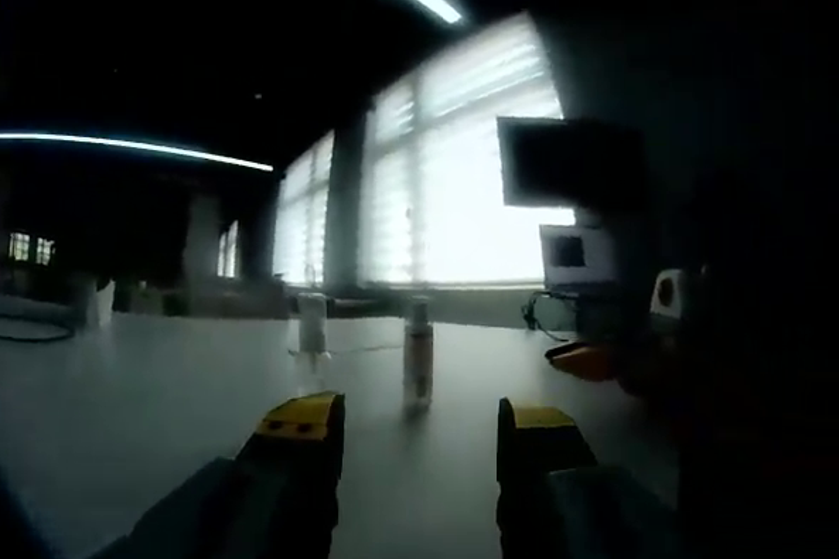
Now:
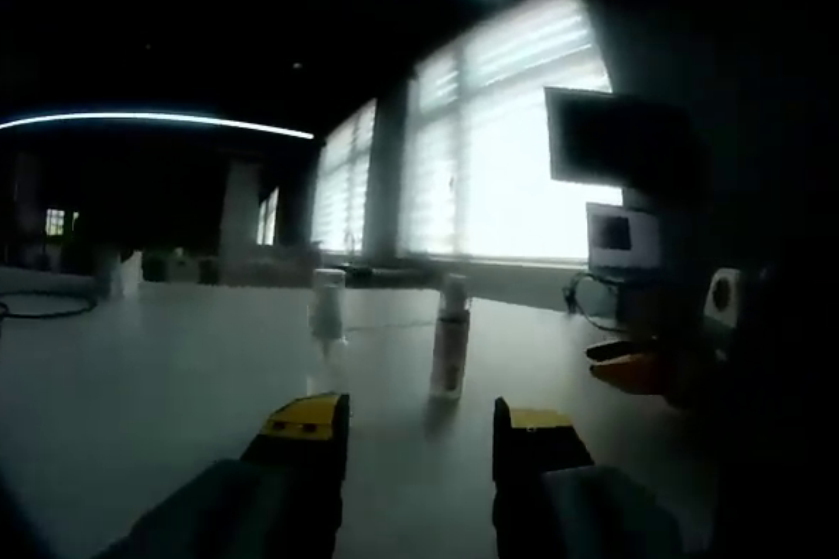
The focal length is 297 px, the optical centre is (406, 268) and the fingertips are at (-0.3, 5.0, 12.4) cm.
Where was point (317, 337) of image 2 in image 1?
[305, 351]
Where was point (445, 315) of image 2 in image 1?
[412, 331]
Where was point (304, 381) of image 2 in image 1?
[295, 390]
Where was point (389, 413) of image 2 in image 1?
[369, 421]
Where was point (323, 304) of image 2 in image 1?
[308, 321]
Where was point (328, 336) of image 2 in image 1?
[315, 349]
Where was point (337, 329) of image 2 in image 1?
[322, 343]
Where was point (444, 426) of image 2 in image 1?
[419, 429]
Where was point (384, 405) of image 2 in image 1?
[361, 415]
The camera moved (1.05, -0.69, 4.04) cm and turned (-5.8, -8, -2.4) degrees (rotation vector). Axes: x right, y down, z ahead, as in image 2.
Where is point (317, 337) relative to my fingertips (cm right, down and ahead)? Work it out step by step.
In image 1: (305, 351)
Lens distortion: too large to triangulate
Depth ~ 20.7 cm
Right of the camera ~ -6.5 cm
Down from the camera ~ 5.1 cm
From the fingertips = (right, down, depth) - fingertips = (-6.5, 5.1, 20.7) - (-0.3, 5.0, 12.4) = (-6.2, 0.1, 8.3) cm
Between the fingers? no
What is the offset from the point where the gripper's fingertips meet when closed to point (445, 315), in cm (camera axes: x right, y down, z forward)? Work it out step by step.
In image 1: (412, 331)
Lens distortion: small
With the camera's turn undone = (412, 331) rotated by (5.8, 8, 2.4) degrees = (451, 302)
Shift in y = 302 - 315 = -13 px
Pixels from centre = 302 - 268 = 34 px
Depth = (focal length * move down - pixels from centre * move ahead) / shift = (297 * (-0.69) - 34 * 4.04) / (-13) = (-204.93 - 137.36) / (-13) = -342.29 / (-13) = 26.3 cm
Right of the camera ~ 3.6 cm
Down from the camera ~ 4.2 cm
From the fingertips = (right, down, depth) - fingertips = (3.6, 4.2, 26.3) - (-0.3, 5.0, 12.4) = (3.9, -0.8, 13.9) cm
Between the fingers? no
